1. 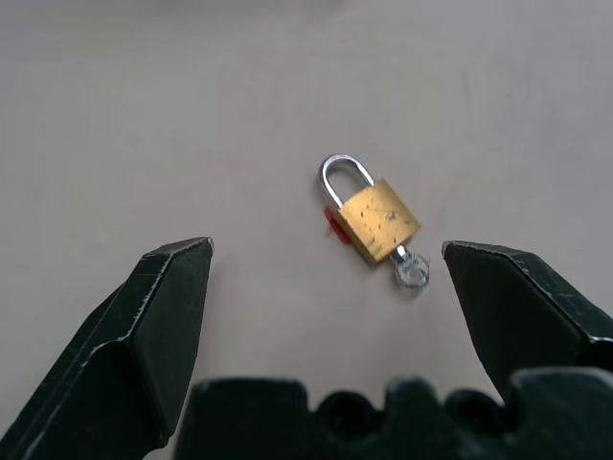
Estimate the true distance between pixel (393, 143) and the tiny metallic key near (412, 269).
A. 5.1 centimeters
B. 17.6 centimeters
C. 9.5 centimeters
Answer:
A. 5.1 centimeters
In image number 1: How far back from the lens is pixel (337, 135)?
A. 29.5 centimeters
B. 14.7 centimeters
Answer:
B. 14.7 centimeters
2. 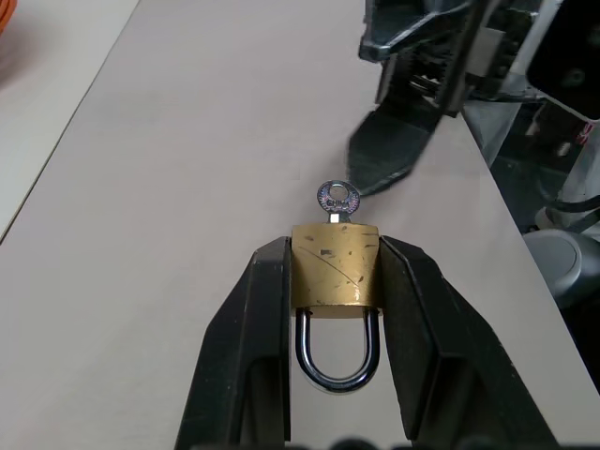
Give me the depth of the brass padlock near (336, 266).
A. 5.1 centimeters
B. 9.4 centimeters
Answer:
B. 9.4 centimeters
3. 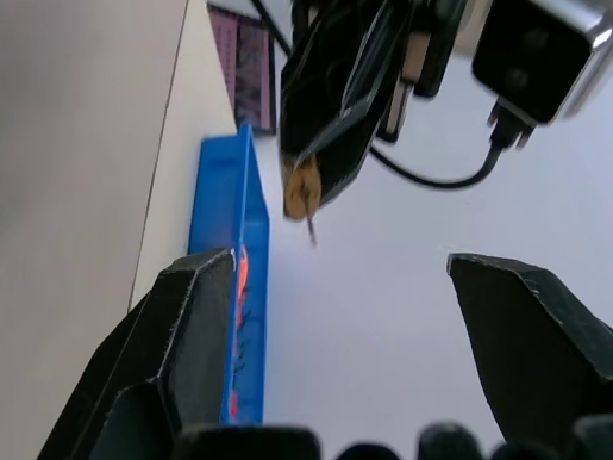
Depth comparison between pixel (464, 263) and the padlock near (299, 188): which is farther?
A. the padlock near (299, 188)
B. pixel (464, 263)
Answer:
A. the padlock near (299, 188)
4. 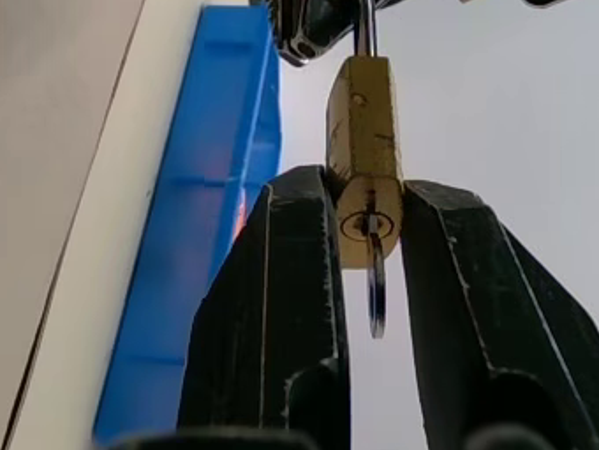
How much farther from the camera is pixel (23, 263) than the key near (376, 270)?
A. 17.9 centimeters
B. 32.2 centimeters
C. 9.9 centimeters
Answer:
A. 17.9 centimeters
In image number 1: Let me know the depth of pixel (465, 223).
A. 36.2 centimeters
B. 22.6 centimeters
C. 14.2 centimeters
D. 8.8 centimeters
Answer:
C. 14.2 centimeters
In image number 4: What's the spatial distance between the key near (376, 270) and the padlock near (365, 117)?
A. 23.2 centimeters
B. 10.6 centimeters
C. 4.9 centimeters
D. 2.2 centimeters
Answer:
D. 2.2 centimeters
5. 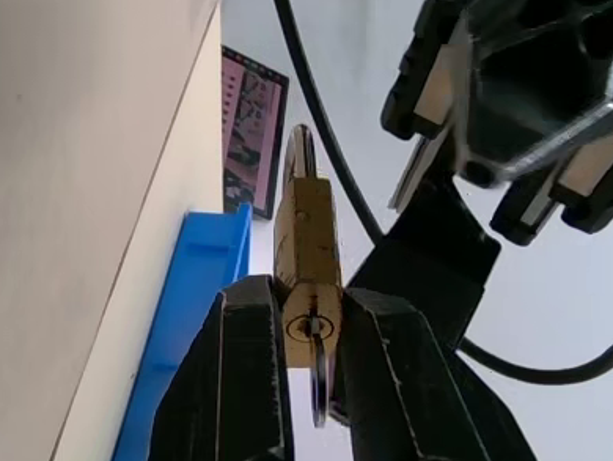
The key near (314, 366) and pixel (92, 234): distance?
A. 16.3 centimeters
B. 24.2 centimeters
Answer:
B. 24.2 centimeters
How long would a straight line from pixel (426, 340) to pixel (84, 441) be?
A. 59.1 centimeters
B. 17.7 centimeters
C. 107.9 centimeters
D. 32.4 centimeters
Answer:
D. 32.4 centimeters
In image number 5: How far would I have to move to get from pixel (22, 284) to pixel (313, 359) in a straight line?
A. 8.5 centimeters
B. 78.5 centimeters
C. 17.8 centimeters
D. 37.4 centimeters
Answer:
C. 17.8 centimeters
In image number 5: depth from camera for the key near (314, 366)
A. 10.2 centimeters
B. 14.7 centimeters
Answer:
A. 10.2 centimeters
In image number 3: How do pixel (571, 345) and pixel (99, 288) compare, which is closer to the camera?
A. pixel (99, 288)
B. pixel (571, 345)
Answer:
B. pixel (571, 345)
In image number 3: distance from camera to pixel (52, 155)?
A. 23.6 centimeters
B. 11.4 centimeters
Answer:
A. 23.6 centimeters
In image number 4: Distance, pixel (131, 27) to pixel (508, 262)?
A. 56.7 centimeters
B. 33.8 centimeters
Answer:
B. 33.8 centimeters
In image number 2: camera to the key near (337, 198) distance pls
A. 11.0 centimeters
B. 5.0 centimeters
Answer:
A. 11.0 centimeters
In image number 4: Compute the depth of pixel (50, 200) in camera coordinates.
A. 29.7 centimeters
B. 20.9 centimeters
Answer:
A. 29.7 centimeters
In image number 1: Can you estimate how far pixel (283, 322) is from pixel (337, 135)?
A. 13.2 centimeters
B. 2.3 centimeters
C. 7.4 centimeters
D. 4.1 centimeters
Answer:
C. 7.4 centimeters
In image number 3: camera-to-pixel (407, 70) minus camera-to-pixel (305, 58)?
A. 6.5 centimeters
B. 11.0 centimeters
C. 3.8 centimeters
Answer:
C. 3.8 centimeters
